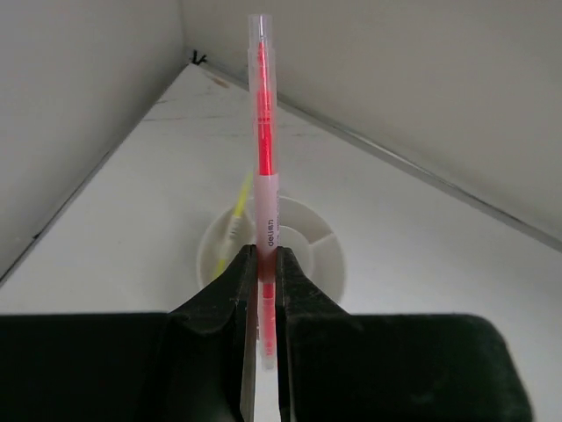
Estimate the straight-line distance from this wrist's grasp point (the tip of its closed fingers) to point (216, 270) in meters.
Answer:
0.20

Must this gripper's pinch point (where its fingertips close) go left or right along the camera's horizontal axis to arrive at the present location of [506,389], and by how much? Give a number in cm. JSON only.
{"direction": "right", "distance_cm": 2.6}

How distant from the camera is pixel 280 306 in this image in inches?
3.29

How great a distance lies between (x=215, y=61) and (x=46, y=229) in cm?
35.3

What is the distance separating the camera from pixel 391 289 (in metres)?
0.45

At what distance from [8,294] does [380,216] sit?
460 millimetres

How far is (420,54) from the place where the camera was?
0.40 m

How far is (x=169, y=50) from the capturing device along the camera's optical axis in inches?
20.61

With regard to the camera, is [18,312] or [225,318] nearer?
[225,318]

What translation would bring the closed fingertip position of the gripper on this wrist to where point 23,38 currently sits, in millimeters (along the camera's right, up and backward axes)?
(-224, 173, -152)

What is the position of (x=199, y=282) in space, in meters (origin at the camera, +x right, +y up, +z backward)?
(-0.077, -0.061, -0.315)

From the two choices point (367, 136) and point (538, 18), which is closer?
point (538, 18)

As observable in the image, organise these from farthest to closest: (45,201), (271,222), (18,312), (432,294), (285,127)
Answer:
(285,127)
(432,294)
(45,201)
(18,312)
(271,222)

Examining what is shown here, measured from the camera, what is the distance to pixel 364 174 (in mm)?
517

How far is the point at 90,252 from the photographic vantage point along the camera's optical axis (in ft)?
1.29

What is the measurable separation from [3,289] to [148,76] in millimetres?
331

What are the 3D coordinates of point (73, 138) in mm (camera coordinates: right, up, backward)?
(-256, 94, -414)

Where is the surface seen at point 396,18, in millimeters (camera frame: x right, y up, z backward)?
(126, 220, -381)

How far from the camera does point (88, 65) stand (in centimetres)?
38.4

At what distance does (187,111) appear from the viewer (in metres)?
0.49

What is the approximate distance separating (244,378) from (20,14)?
14.46 inches

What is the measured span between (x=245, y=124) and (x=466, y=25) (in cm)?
29.8

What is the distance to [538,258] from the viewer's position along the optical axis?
52.3 cm

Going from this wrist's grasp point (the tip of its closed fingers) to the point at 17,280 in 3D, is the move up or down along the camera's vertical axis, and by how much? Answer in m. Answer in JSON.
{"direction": "down", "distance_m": 0.053}

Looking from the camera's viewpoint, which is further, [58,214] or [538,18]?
[58,214]

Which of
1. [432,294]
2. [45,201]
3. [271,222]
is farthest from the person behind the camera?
[432,294]

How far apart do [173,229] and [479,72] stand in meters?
0.41
